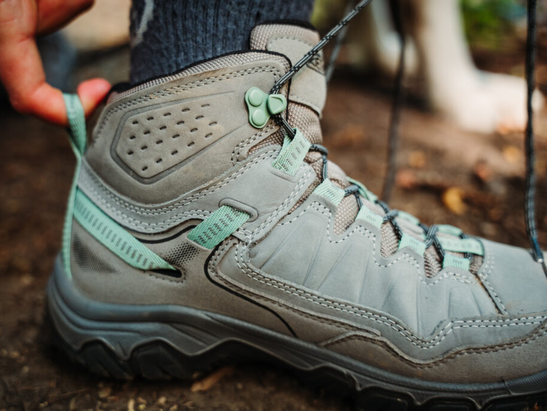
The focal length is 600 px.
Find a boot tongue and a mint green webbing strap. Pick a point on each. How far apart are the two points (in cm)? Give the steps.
Boot tongue: at (304, 79), depth ≈ 32.7 cm
Mint green webbing strap: at (78, 150), depth ≈ 36.0 cm
Difference in the image plane ≈ 13.7 cm
Depth difference = 36.0 - 32.7 = 3.3 cm
Straight-line distance = sqrt(difference in the image plane^2 + depth difference^2) = sqrt(13.7^2 + 3.3^2) = 14.1 cm
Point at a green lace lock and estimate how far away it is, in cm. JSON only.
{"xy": [262, 106], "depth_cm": 31.4}
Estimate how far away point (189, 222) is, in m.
0.324
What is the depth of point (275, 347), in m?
0.342
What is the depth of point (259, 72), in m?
0.311
